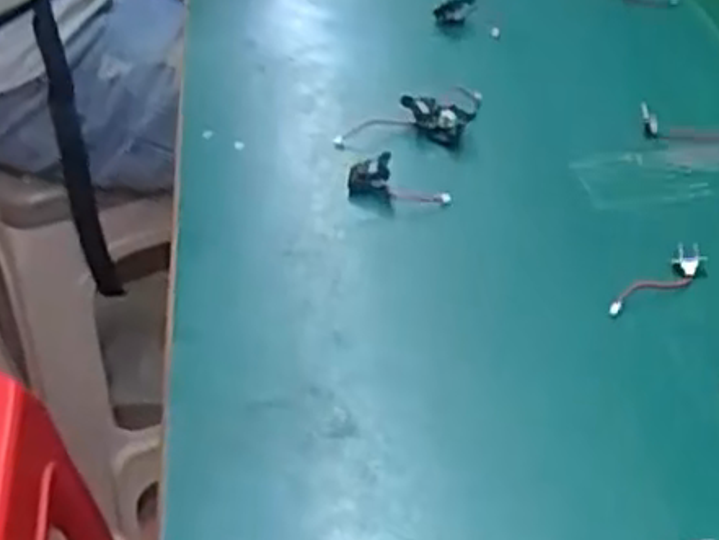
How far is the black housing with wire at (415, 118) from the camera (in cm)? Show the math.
Opposite edges: (333, 138), (462, 139)
Actual span ≈ 7.1 cm
Span in pixels = √((462 − 333)² + (139 − 138)²) = 129 px
Focal length ≈ 1020 px
Distance = focal length × actual span ÷ span in pixels = 1020 × 7.1 ÷ 129 = 56.1 cm
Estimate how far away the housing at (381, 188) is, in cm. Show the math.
Opposite edges: (346, 189), (449, 194)
Actual span ≈ 5.2 cm
Span in pixels = √((449 − 346)² + (194 − 189)²) = 103 px
Distance = focal length × actual span ÷ span in pixels = 1020 × 5.2 ÷ 103 = 51.5 cm
